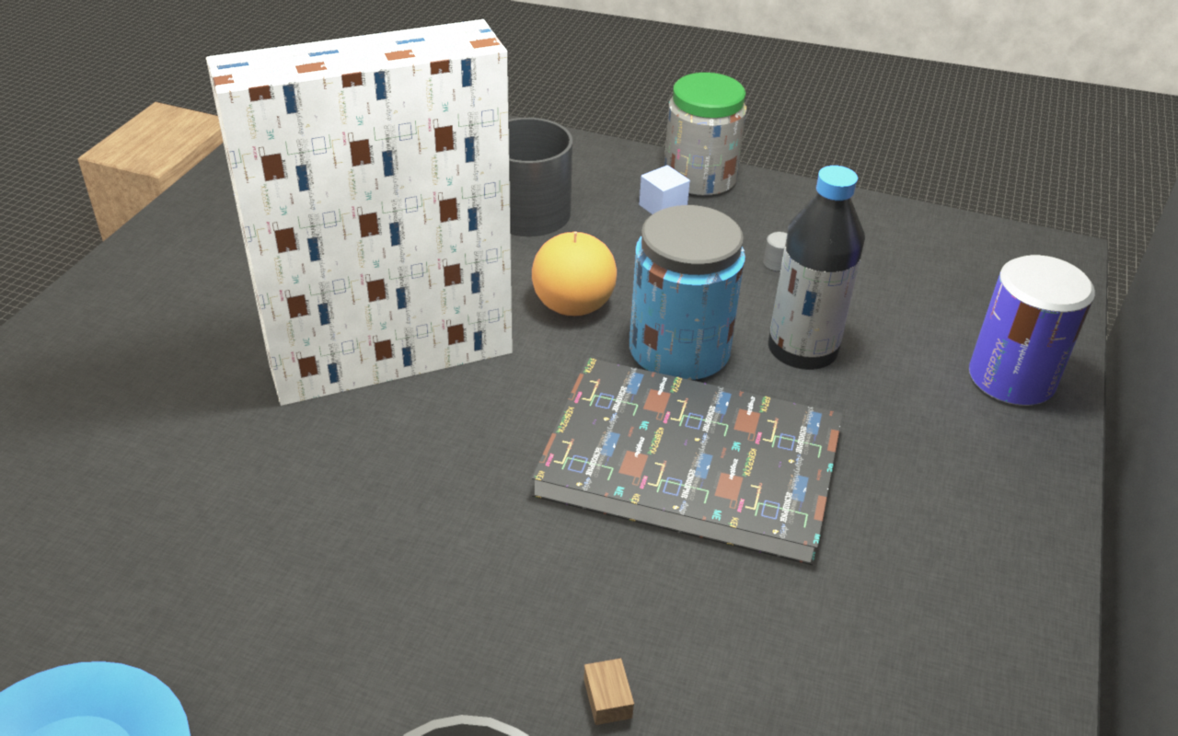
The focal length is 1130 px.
**Depth to the point at (626, 461), please.**
Roughly 34 inches.

**Depth estimate for the bottle @ (817, 274), please.**
Roughly 36 inches.

**Is the cube @ (663, 189) nearer to the point the photo was taken from than the can @ (1031, 329)?**
No.

